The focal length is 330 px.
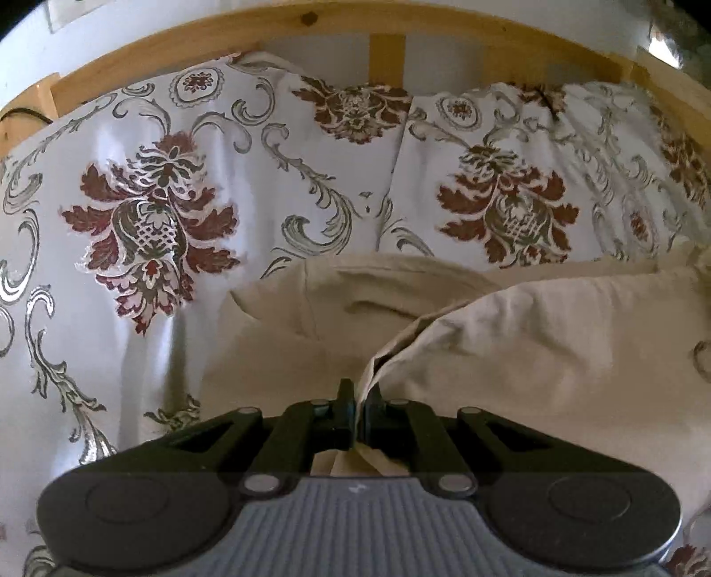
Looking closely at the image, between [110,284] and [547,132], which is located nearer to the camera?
[110,284]

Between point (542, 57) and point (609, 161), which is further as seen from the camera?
point (542, 57)

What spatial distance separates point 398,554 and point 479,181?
1.091 ft

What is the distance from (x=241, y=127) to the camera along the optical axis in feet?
0.967

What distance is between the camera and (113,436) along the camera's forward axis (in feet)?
0.497

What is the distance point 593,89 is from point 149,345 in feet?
2.197

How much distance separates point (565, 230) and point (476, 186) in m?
0.103

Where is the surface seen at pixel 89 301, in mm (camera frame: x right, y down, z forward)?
(-188, -4, 172)

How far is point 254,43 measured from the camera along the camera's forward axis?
30.5cm

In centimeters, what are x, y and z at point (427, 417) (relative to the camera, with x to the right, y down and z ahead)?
(2.0, 3.3, 9.2)

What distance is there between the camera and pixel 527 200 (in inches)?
11.29

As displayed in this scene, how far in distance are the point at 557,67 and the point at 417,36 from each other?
0.868 feet

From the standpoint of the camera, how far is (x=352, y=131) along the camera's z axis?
13.56 inches

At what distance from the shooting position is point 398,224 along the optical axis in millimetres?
277

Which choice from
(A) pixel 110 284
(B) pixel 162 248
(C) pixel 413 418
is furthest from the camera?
(B) pixel 162 248

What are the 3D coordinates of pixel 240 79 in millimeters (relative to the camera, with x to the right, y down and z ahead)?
(-138, -266, 297)

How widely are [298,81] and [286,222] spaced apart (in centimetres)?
22.6

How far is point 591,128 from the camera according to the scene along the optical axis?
332 mm

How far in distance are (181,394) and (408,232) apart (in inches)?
8.52

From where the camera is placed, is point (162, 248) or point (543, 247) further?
point (543, 247)

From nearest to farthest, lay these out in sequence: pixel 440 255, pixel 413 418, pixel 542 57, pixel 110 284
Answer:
pixel 413 418 → pixel 110 284 → pixel 440 255 → pixel 542 57

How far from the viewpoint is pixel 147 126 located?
234 millimetres

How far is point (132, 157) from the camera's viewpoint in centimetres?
21.9
